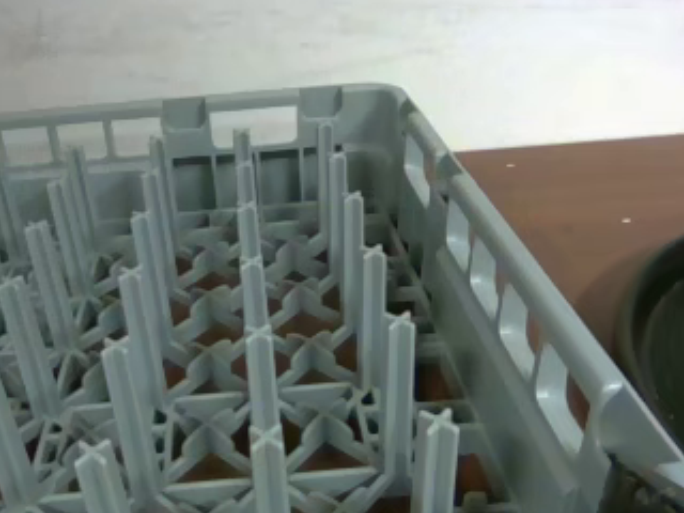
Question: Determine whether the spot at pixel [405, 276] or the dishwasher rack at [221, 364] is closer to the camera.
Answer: the dishwasher rack at [221, 364]

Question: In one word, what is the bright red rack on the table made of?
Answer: Plastic, though the rack is grey rather than red.

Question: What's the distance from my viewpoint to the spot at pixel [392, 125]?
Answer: 487 mm

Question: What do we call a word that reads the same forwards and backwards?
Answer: It is called a palindrome.

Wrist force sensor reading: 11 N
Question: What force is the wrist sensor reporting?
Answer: It reports 11 N.

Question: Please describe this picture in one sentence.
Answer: A grey plastic dish rack with rows of upright pegs sits on a brown surface in front of a pale wall, with part of a dark round object at the right edge.

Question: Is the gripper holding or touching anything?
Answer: No object can be seen held in the gripper, and only a small dark part shows at the bottom right edge.

